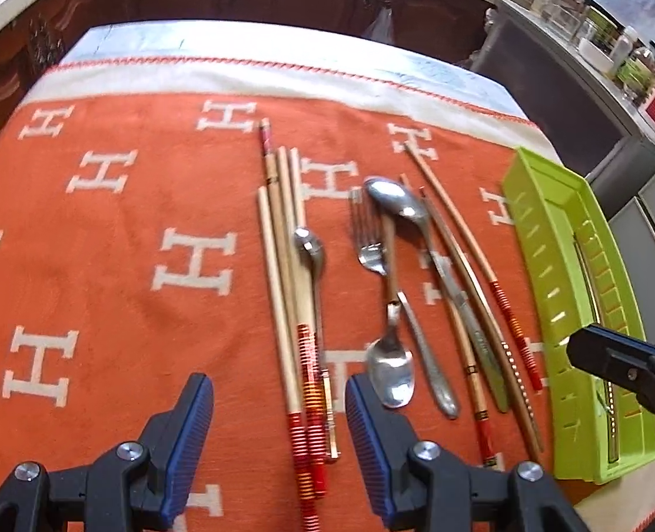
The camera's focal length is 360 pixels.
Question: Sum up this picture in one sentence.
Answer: Chopsticks, spoons and a fork lie on a patterned tablecloth beside a plastic basket, with black gripper fingers in the foreground.

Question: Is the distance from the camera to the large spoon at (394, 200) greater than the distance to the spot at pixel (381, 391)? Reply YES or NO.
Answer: YES

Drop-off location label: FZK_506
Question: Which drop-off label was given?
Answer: The drop-off label is FZK_506.

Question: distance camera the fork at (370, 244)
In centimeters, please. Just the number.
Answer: 24.9

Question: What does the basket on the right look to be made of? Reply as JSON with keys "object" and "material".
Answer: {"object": "basket", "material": "plastic"}

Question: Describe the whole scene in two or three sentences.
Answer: A table is covered with an orange cloth with white H-shaped motifs, and a pile of chopsticks and metal cutlery lies on it. A green basket sits to the right with a slim utensil inside, and black gripper parts show at the bottom and right edges. Dark wooden furniture and a cluttered counter are in the background.

